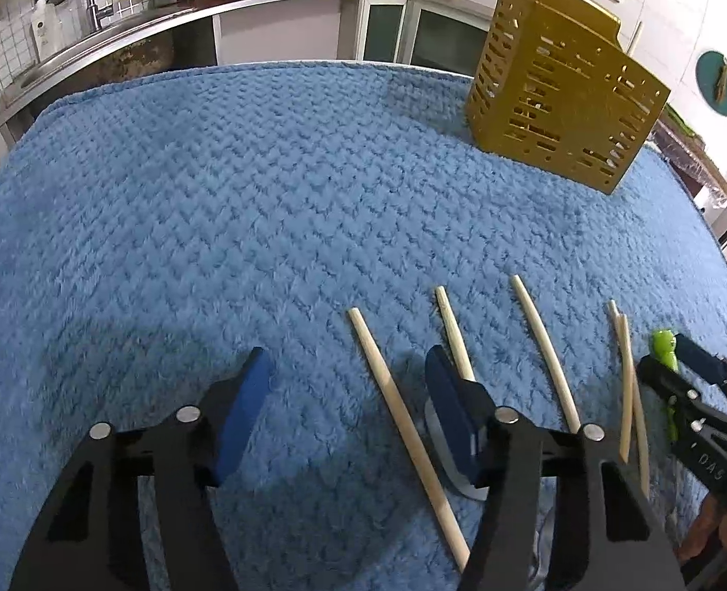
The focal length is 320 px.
### How far into the scene is pixel column 535, row 502, counting from the camera? In cm, please. Digits only.
4.8

### please estimate depth for pixel column 178, row 266
In cm, please. Digits only.
13.7

### Pixel column 362, row 54 — depth? In cm, please. Digits only.
99.5

### Tell me the distance from the viewpoint to pixel column 579, row 111. In cm, please. Digits only.
17.0

### Figure out whether pixel column 124, row 120 or pixel column 572, row 359 is nearer the camera.
pixel column 572, row 359

### Could you estimate how far pixel column 450, row 352 is from the camera? In cm, please. Digits only.
13.6

